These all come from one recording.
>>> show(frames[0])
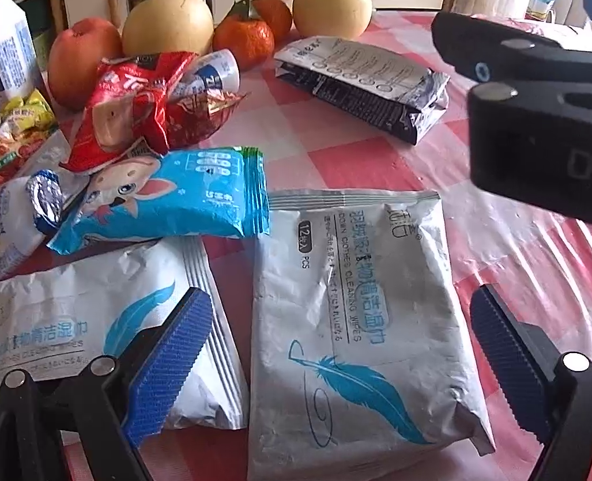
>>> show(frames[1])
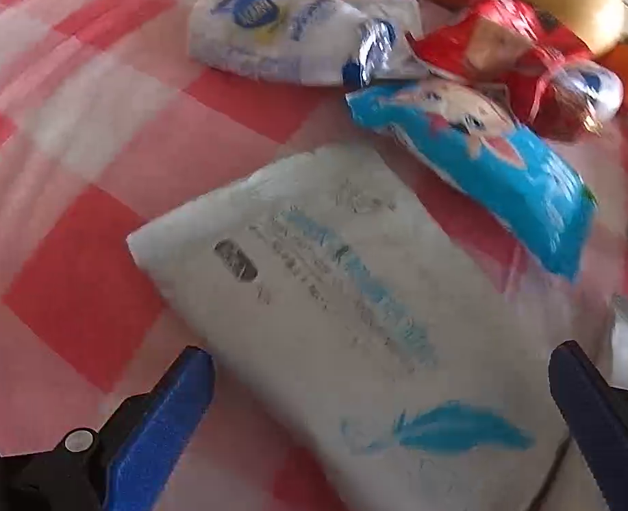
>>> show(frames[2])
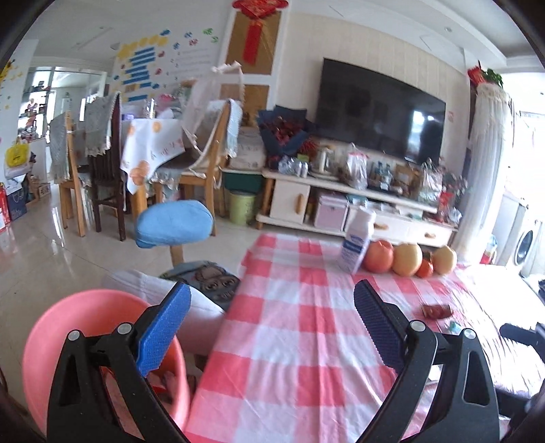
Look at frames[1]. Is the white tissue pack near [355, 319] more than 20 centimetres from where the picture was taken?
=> no
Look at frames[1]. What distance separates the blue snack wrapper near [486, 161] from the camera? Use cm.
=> 13.2
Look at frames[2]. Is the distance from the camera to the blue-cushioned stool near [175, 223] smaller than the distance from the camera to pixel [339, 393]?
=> no
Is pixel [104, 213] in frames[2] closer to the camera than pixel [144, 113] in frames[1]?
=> no
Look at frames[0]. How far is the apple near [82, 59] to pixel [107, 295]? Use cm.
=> 19.7
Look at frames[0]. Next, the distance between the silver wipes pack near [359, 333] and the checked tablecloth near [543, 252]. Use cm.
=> 12.7
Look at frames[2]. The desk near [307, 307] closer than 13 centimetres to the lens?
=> no
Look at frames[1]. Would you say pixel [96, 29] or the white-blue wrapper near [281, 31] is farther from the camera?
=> pixel [96, 29]
